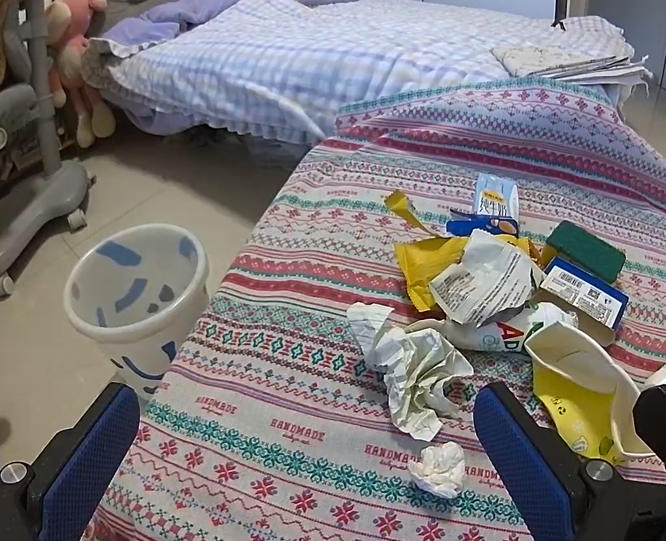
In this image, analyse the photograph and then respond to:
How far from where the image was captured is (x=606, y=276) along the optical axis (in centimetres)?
32.9

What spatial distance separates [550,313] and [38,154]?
4.889 ft

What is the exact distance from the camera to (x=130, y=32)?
3.846 ft

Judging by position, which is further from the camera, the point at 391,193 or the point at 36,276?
the point at 36,276

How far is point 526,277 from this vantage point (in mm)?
295

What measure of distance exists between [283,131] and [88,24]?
116.7 cm

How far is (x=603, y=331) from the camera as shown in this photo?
28.7 cm

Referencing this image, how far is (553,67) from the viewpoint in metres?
0.466

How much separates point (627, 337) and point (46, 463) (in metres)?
0.429

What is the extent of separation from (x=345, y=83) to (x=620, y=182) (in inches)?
20.09

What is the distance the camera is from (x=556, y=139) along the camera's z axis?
0.474 metres

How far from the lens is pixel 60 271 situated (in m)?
0.915

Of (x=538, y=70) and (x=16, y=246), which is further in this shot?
(x=16, y=246)

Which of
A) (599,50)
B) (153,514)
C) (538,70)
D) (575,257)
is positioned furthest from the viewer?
(599,50)

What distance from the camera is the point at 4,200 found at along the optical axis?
959 millimetres

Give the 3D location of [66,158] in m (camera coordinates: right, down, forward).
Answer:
(-1.198, -0.513, 1.469)

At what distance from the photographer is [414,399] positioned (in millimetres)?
262

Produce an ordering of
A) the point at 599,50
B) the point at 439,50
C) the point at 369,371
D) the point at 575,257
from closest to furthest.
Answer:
the point at 369,371
the point at 575,257
the point at 439,50
the point at 599,50

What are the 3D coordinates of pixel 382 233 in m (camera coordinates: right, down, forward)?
(0.055, -0.040, 0.437)

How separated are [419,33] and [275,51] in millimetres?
340

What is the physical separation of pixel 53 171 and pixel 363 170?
3.487ft

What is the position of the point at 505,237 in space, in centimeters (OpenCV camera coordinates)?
(15.0, -2.8, 32.5)

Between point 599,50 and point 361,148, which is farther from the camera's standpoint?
point 599,50
